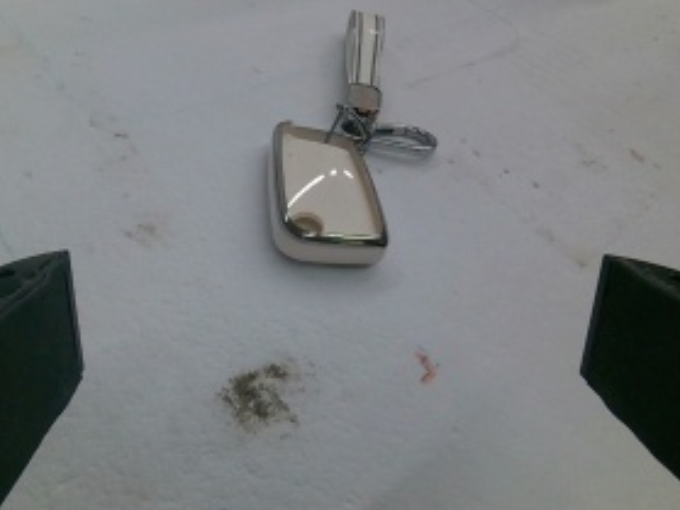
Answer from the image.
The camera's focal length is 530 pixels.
Could a parallel gripper set to 2.1 cm close around the key fob located at column 325, row 208?
A. No
B. Yes

A

For this image, determine the depth of the key fob located at column 325, row 208.
A. 37 cm
B. 70 cm
C. 19 cm

C

